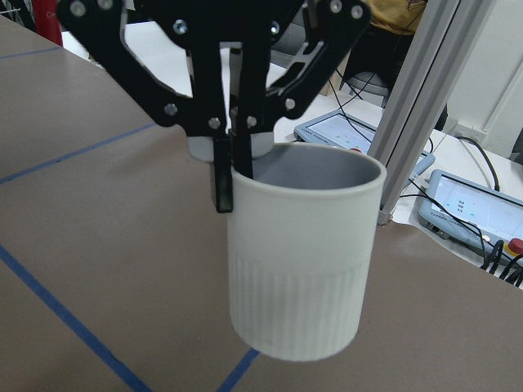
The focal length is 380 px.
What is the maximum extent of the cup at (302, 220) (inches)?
4.5 in
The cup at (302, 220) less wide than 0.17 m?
yes
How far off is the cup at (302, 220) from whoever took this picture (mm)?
158 mm
